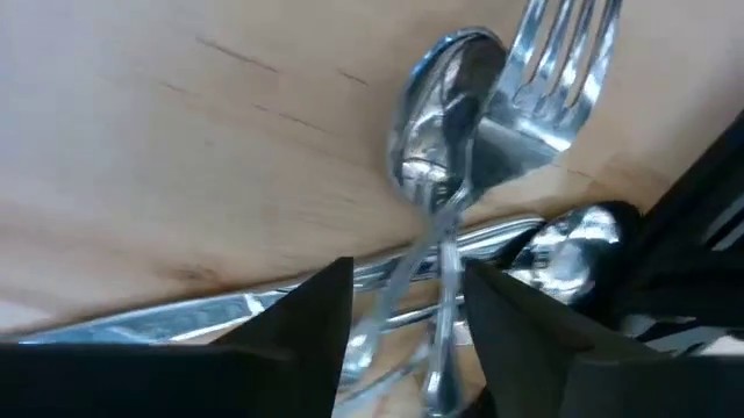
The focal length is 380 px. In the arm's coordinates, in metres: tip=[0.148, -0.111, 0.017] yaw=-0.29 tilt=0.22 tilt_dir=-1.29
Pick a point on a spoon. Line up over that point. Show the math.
Spoon: at (436, 151)
Going straight down, the gripper lands at: (391, 216)
Gap right in the picture ≈ 0.012 m
Gap up in the picture ≈ 0.030 m
Picture right, in the arm's axes = (cos(yaw), sin(yaw)) = (cos(-0.29), sin(-0.29)) = (0.958, -0.286)
Picture up, in the arm's axes = (-sin(yaw), cos(yaw)) = (0.286, 0.958)
Move = gap right · picture right + gap up · picture up = 0.012 · (0.958, -0.286) + 0.030 · (0.286, 0.958) = (0.020, 0.025) m
Goal = tip + move = (0.148, -0.111) + (0.020, 0.025) = (0.168, -0.086) m
Length of the move = √(0.020² + 0.025²) = 0.032 m
Already lined up (within 0.02 m)? 0.032 ≥ 0.02, so no
